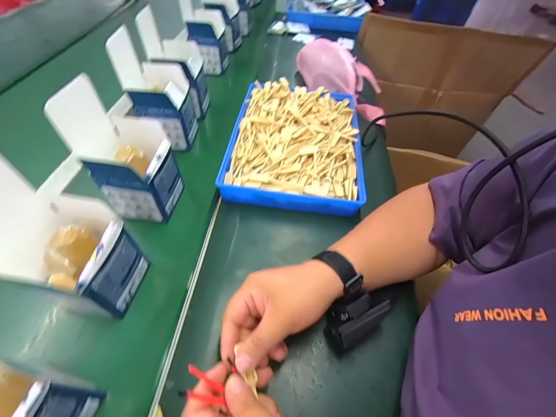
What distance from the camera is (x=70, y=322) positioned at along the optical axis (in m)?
0.324

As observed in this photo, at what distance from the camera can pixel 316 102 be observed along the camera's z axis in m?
0.548

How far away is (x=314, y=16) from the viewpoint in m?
0.874

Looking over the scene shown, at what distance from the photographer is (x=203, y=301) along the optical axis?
0.336 meters

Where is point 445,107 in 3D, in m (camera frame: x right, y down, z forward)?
(0.693, -0.418, 1.092)

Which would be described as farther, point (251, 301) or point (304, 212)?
point (304, 212)

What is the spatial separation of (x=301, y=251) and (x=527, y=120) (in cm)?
131.4

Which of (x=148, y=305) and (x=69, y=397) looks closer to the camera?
(x=69, y=397)

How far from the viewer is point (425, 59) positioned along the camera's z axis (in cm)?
92.2

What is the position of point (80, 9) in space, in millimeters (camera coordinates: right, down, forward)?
(-608, -611, 814)

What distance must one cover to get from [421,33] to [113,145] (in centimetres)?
93.0

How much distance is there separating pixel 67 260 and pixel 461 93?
1.292m

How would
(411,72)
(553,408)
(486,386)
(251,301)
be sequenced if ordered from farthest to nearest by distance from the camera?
(411,72) → (251,301) → (486,386) → (553,408)

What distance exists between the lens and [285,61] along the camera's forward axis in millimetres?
727

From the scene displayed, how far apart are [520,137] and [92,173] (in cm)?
155.1

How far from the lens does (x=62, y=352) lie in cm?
30.4

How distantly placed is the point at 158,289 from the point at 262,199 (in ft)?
0.726

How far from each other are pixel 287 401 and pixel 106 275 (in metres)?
0.234

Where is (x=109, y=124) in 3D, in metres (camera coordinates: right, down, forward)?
(-0.230, -0.114, 0.361)

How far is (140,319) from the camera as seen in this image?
38.8 centimetres

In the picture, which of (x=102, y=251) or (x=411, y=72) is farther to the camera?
(x=411, y=72)

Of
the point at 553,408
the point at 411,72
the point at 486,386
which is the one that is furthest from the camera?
the point at 411,72

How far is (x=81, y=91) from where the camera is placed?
0.323m
